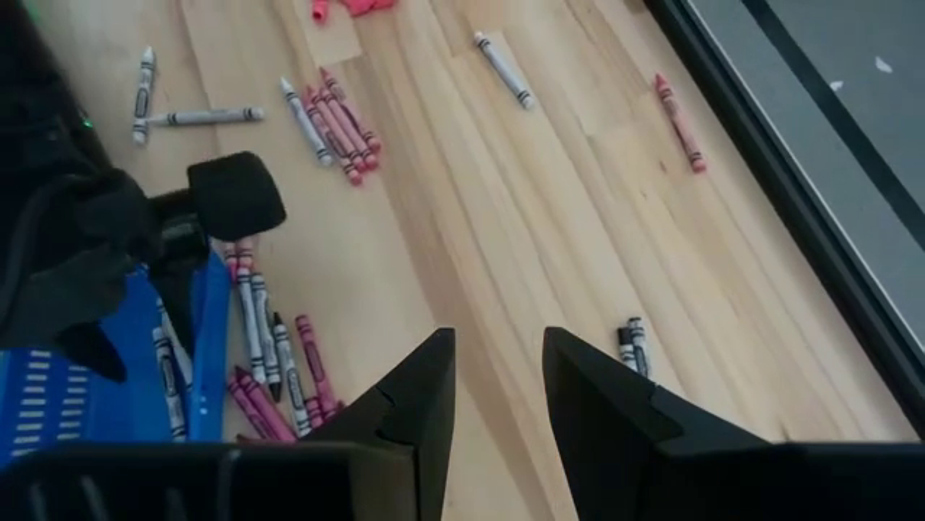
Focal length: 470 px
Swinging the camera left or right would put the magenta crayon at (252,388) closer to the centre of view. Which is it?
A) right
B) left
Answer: B) left
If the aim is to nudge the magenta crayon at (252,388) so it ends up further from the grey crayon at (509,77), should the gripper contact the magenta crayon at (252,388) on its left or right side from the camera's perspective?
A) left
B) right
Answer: B) right
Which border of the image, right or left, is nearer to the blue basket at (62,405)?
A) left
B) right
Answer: A) left
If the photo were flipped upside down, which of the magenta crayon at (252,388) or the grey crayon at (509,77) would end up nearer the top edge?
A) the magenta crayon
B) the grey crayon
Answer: A) the magenta crayon
